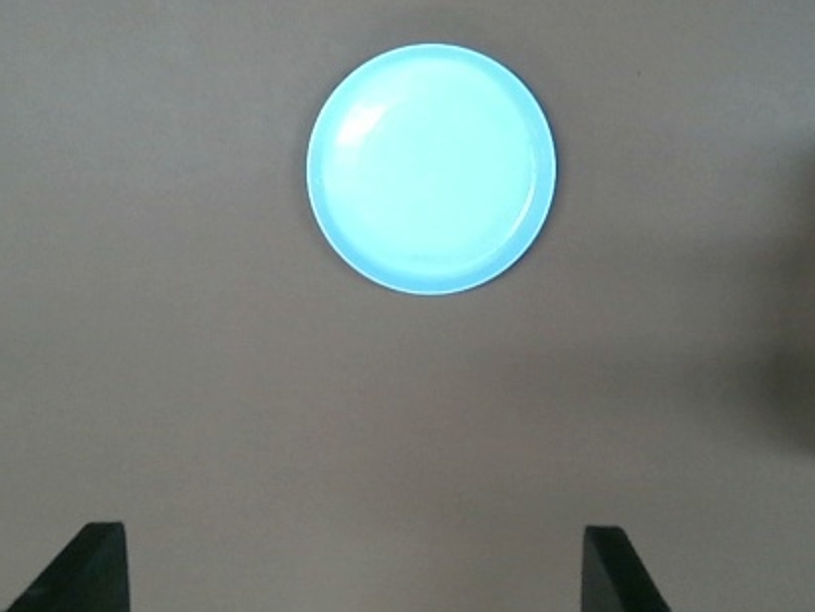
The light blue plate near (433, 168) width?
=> 0.188 m.
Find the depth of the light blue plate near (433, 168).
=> 0.586 m.
